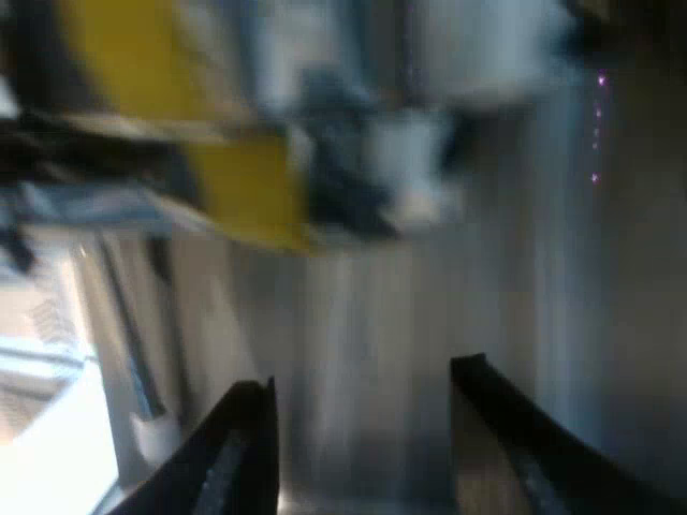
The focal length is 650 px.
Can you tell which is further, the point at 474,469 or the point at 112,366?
the point at 112,366

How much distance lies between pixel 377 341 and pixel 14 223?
0.336ft

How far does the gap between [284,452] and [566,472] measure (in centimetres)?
14.7

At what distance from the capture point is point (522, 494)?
0.272 feet

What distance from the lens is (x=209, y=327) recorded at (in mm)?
200

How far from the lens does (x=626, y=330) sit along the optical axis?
0.176 metres

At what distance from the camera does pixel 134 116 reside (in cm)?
7.4

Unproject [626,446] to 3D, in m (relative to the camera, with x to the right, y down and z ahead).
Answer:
(0.078, 0.051, 0.189)

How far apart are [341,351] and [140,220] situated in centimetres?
8.8

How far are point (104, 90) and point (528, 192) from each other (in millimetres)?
116

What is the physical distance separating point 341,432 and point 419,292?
0.056 meters

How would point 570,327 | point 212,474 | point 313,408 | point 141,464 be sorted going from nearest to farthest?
point 212,474, point 570,327, point 313,408, point 141,464

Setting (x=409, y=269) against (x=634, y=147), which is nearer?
(x=634, y=147)

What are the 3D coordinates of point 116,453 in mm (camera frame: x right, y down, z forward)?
(-84, 66, 235)

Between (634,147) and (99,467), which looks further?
(99,467)

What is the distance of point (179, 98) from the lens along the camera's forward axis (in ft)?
0.233

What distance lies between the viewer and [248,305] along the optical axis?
19.4 cm

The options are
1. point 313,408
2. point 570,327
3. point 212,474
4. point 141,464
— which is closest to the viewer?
point 212,474

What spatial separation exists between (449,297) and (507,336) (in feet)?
0.064

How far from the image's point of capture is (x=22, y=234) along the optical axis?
12.2 centimetres

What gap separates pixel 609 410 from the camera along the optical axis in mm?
186

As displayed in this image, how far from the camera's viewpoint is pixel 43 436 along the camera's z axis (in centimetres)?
27.0

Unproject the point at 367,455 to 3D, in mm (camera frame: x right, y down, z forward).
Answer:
(5, 59, 208)
